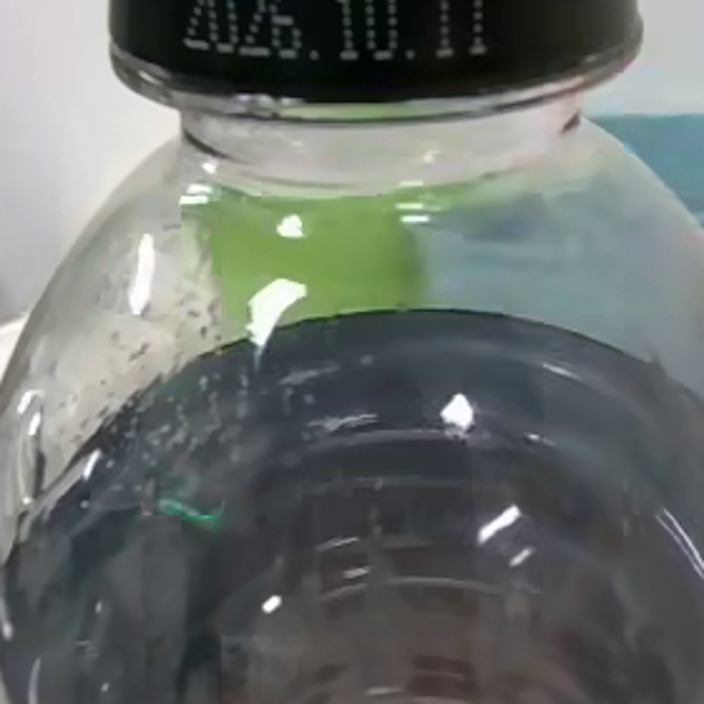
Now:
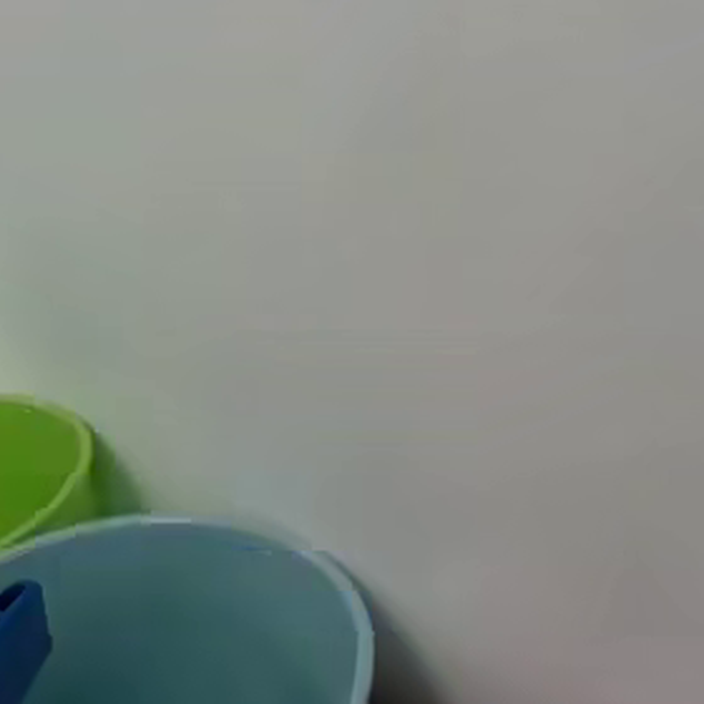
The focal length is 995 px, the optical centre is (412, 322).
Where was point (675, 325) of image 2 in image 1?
out of view
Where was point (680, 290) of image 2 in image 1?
out of view
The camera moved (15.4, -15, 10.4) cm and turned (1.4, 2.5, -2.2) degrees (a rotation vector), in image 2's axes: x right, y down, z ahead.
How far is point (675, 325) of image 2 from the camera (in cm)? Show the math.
Match in image 1: out of view, so can't triangulate
Depth by eye ≈ 21.6 cm
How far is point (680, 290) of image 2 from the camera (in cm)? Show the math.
Match in image 1: out of view, so can't triangulate
Depth by eye ≈ 21.2 cm
